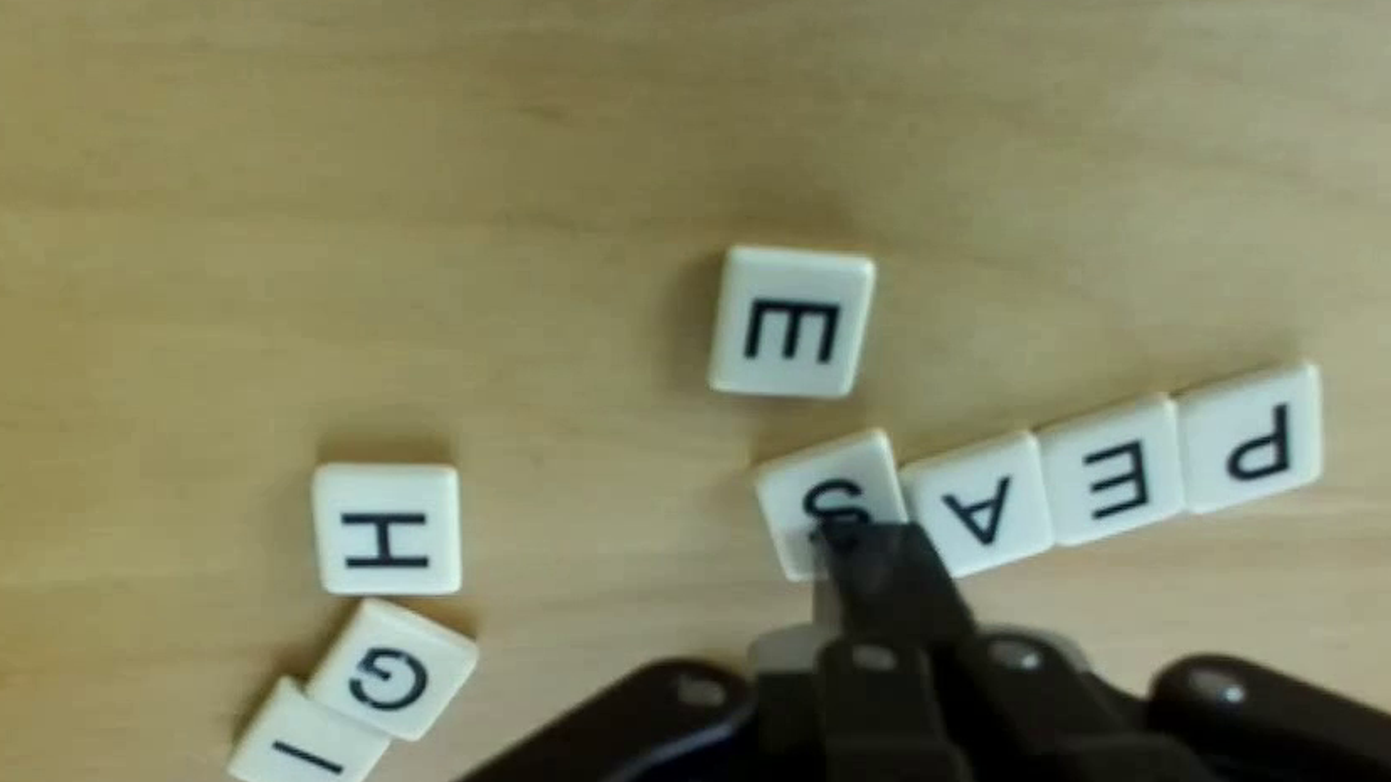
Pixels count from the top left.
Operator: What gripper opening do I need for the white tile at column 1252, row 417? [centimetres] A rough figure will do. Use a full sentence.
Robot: The width of the white tile at column 1252, row 417 is 2 cm.
